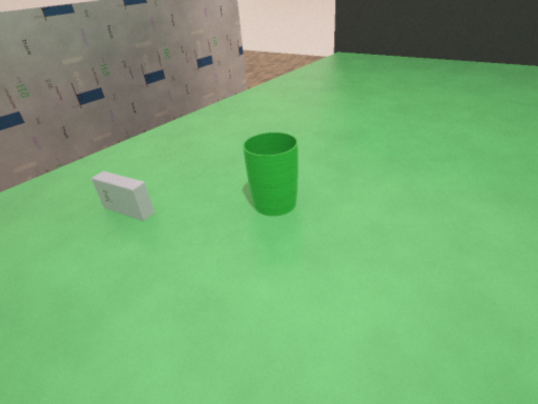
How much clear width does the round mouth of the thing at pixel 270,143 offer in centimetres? 4
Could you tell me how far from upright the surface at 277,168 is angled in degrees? 1
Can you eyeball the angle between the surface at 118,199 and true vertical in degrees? 0
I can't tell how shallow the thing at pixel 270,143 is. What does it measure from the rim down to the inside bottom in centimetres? 6
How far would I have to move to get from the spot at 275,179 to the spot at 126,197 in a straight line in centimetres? 14
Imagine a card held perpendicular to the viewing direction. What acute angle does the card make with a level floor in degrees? 55
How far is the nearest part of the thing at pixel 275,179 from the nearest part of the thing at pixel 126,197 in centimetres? 9
